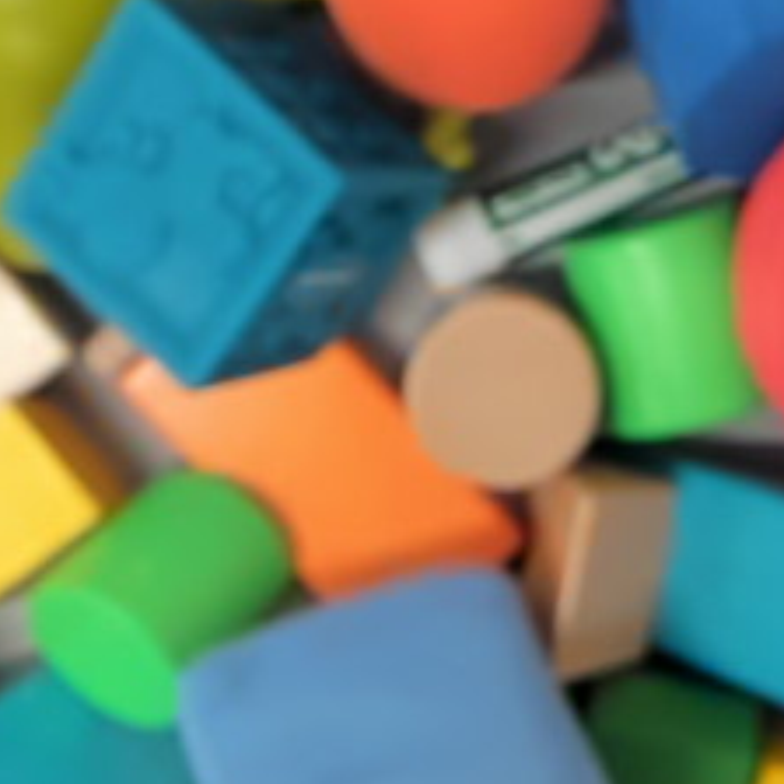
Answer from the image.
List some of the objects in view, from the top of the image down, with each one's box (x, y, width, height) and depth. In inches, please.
dry erase marker: [413, 122, 280, 168], 15.8 in
green cylinder block: [564, 200, 199, 241], 15.1 in
green cylinder block: [28, 472, 266, 256], 15.4 in

